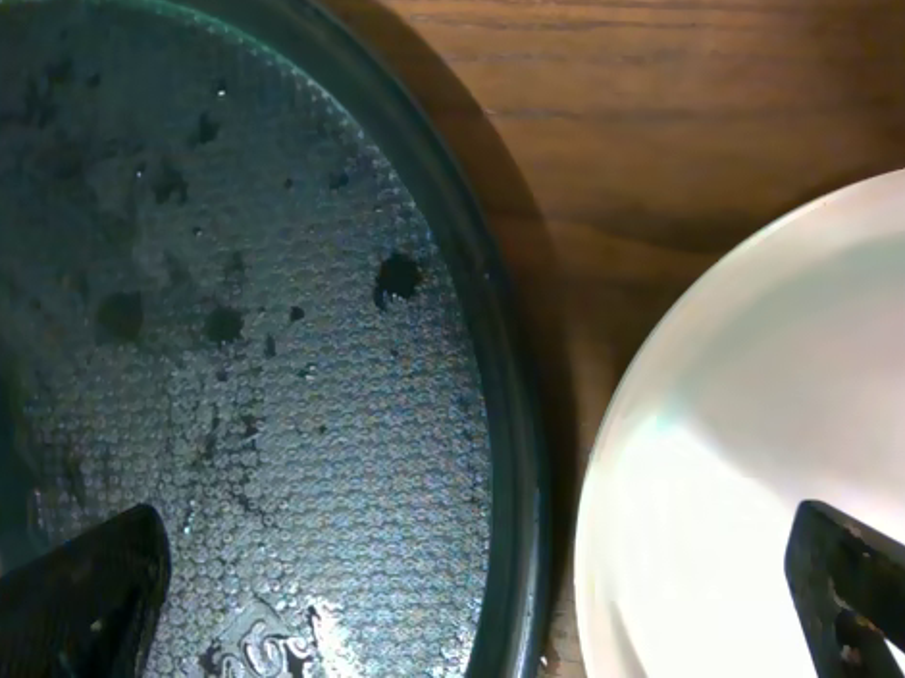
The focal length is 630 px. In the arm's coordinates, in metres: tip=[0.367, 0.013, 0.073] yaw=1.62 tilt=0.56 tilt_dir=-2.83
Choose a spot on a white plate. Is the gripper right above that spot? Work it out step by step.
White plate: pixel (859, 372)
Going straight down, the gripper lands at: (511, 488)
Gap right in the image ≈ 0.090 m
Gap up in the image ≈ 0.031 m
Image right, in the arm's axes = (cos(yaw), sin(yaw)) = (cos(1.62), sin(1.62)) = (-0.049, 0.999)
Image up, in the arm's axes = (-sin(yaw), cos(yaw)) = (-0.999, -0.049)
Move = gap right * image right + gap up * image up = 0.090 * (-0.049, 0.999) + 0.031 * (-0.999, -0.049) = (-0.035, 0.088) m
Target = tip + move = (0.367, 0.013) + (-0.035, 0.088) = (0.332, 0.101) m
Length of the move = sqrt((-0.035)^2 + 0.088^2) = 0.095 m
Lined up (within 0.02 m)? 0.095 >= 0.02, so no
